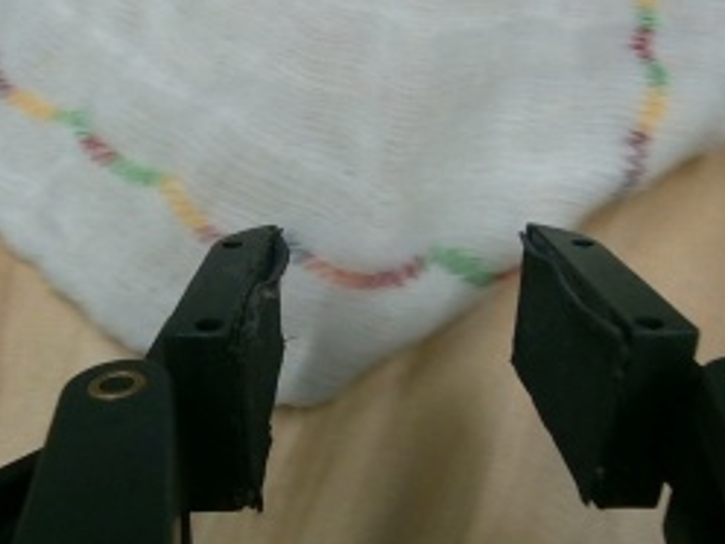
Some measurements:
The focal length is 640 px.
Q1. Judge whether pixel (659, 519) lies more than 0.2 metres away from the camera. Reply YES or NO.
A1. NO

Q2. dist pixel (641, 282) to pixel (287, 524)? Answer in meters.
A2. 0.073 metres

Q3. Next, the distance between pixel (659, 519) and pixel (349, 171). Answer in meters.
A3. 0.094 metres

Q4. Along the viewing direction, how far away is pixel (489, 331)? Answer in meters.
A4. 0.128 metres

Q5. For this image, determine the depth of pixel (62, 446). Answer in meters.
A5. 0.060 metres

